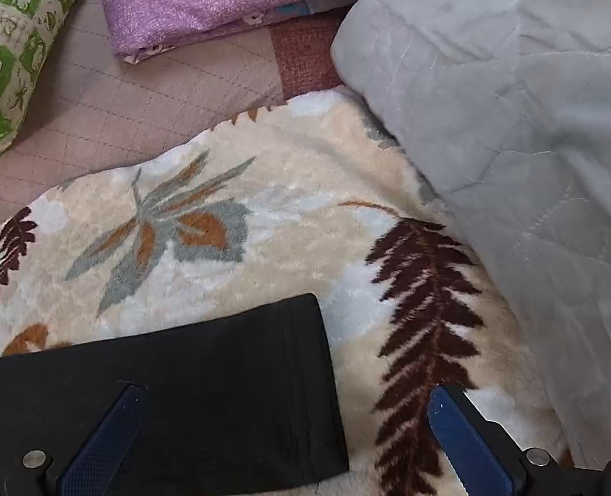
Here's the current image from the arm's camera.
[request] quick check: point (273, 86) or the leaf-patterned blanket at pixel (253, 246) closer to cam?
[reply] the leaf-patterned blanket at pixel (253, 246)
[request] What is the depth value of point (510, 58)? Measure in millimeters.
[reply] 125 millimeters
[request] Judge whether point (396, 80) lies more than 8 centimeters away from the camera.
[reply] yes
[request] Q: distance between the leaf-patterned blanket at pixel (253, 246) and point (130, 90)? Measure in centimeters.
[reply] 19.8 centimeters
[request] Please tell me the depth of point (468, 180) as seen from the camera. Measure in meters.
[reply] 0.164 meters
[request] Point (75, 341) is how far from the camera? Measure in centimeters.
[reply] 20.1 centimeters
